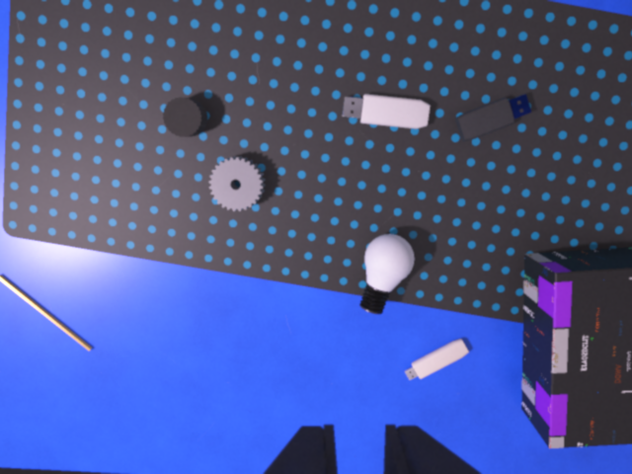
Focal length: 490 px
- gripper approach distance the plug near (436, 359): 23 cm
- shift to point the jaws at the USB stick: 10 cm right, 8 cm up
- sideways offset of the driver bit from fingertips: 20 cm left
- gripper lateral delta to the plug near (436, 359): 8 cm right
